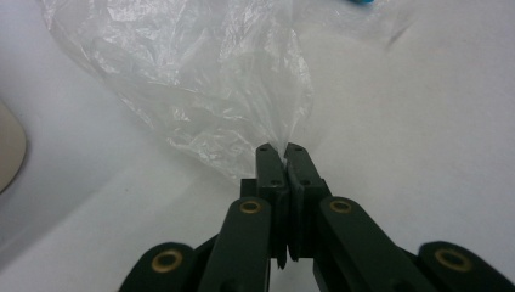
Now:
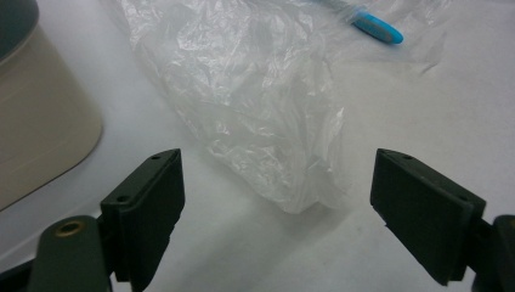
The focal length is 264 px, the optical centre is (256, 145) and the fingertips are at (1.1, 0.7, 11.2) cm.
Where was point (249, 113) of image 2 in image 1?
[206, 92]
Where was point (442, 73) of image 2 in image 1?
[417, 36]
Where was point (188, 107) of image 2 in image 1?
[135, 93]
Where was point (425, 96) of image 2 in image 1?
[400, 66]
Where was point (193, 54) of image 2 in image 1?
[131, 26]
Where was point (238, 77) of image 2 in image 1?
[189, 48]
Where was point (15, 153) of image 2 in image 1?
out of view
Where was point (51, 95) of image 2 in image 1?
out of view
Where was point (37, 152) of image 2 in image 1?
out of view
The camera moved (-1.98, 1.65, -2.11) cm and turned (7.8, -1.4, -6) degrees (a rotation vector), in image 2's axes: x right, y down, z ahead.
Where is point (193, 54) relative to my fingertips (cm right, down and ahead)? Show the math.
Match in image 1: (131, 26)
Lens distortion: small
Without the rotation = (131, 26) rotated by (-7.8, 1.4, 6) degrees = (155, 57)
Parallax in x = 155 - 193 = -38 px
Pixels from centre = 155 - 256 = -101 px
Depth = (focal length * move right - pixels from centre * move ahead) / parallax = (264 * (-1.98) - (-101) * (-2.11)) / (-38) = (-522.72 - 213.11) / (-38) = -735.83 / (-38) = 19.4 cm
Right of the camera = (x - centre x) * depth / focal length = (193 - 256) * 19.4 / 264 = -4.6 cm
Down from the camera = (y - centre y) * depth / focal length = (54 - 145) * 19.4 / 264 = -6.7 cm
From the fingertips = (right, down, depth) - fingertips = (-4.6, -6.7, 19.4) - (1.1, 0.7, 11.2) = (-5.7, -7.4, 8.2) cm
Is that point where the fingertips would close? no
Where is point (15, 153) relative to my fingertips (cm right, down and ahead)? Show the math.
Match in image 1: out of view, so can't triangulate
Depth ~ 11.8 cm
Right of the camera = (x - centre x) * depth / focal length = (15 - 256) * 11.8 / 264 = -10.8 cm
Down from the camera = (y - centre y) * depth / focal length = (153 - 145) * 11.8 / 264 = 0.4 cm
From the fingertips = (right, down, depth) - fingertips = (-10.8, 0.4, 11.8) - (1.1, 0.7, 11.2) = (-11.9, -0.3, 0.6) cm
Is that point where the fingertips would close? no
